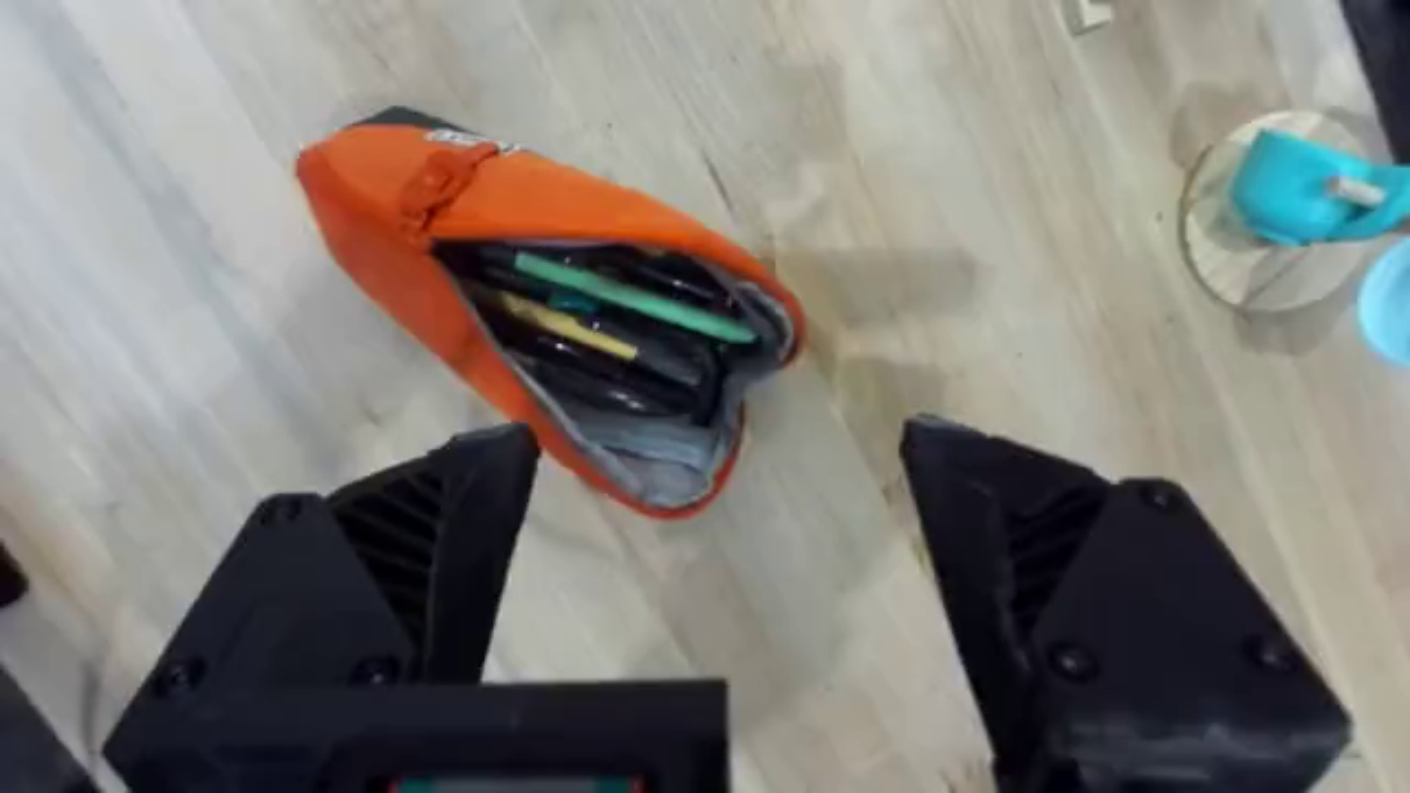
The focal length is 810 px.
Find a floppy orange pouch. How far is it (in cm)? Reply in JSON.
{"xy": [595, 309], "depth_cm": 37.4}
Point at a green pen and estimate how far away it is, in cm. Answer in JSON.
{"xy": [565, 276], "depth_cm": 36.3}
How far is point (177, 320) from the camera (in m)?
0.394
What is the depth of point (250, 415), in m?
0.404
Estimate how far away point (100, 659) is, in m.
0.422
